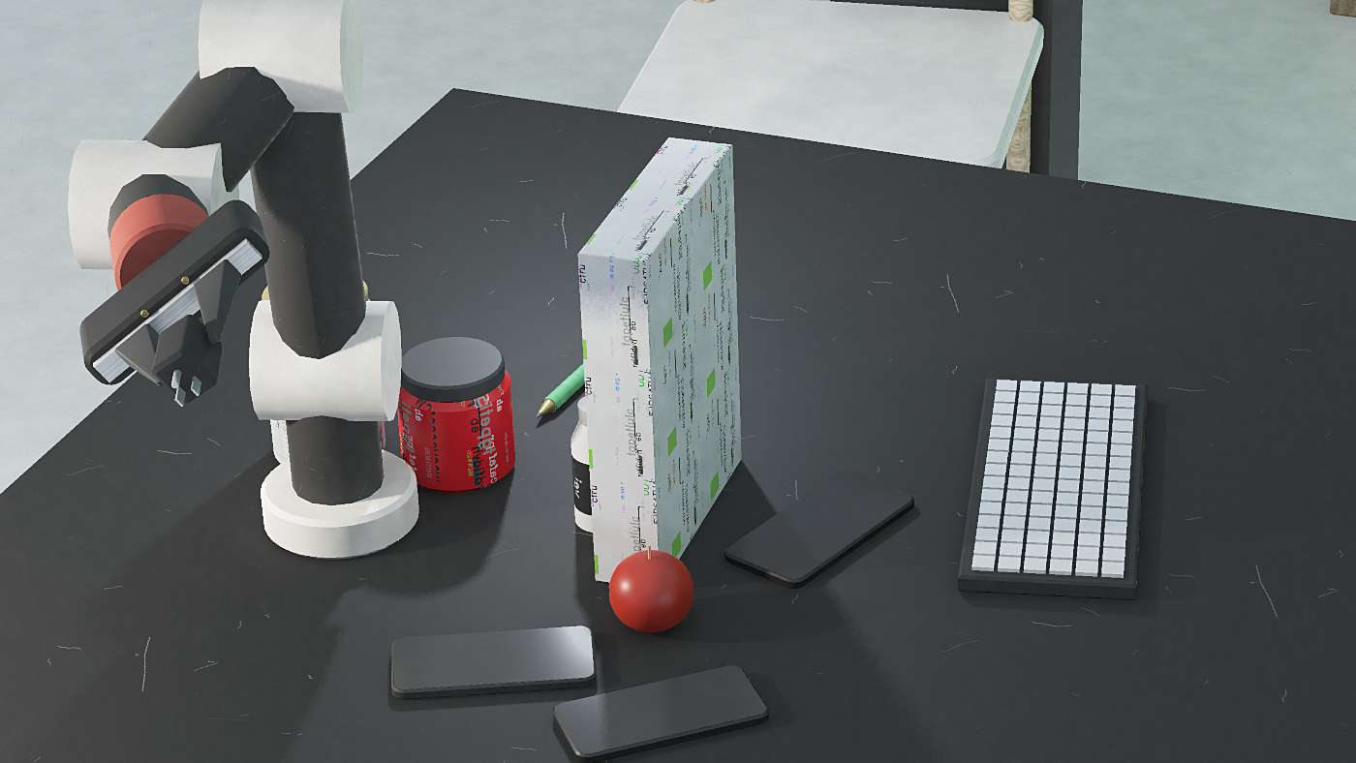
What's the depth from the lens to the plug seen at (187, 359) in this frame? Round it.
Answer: 2.1 metres
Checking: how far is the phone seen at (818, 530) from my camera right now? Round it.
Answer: 2.6 metres
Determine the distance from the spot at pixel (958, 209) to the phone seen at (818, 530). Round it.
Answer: 0.6 metres
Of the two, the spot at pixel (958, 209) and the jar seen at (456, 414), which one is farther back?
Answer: the spot at pixel (958, 209)
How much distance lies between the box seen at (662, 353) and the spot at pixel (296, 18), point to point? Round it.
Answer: 0.4 metres
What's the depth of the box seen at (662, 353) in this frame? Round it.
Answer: 2.4 metres
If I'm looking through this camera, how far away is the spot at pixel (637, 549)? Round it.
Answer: 2.5 metres
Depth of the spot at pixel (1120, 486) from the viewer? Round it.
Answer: 2.6 metres
